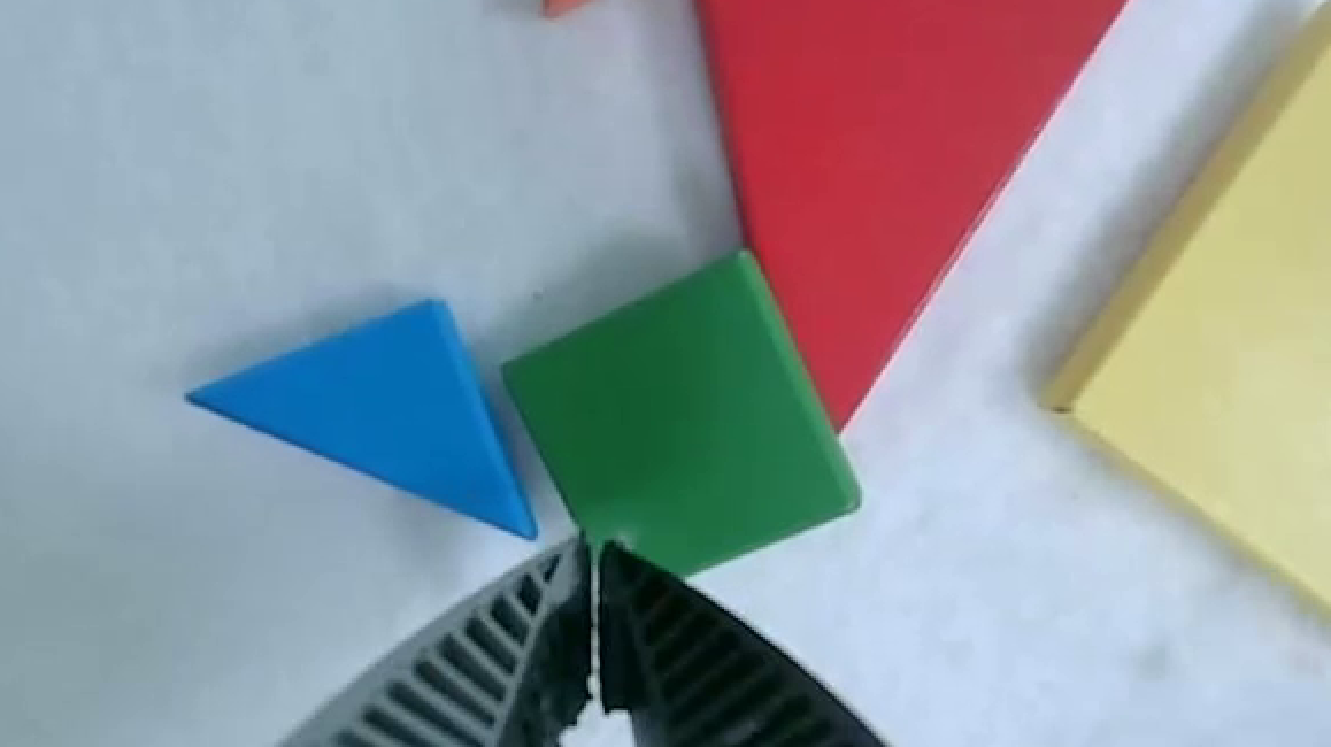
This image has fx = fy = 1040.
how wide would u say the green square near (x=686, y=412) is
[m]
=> Looks like 0.033 metres.
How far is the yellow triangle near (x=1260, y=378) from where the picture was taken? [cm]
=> 13.3 centimetres from the camera.
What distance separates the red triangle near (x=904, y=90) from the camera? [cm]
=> It's roughly 12.8 centimetres from the lens.
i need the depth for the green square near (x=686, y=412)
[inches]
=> 5.0 inches or so.
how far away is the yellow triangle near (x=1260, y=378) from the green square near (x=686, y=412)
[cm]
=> They're about 7.4 centimetres apart.
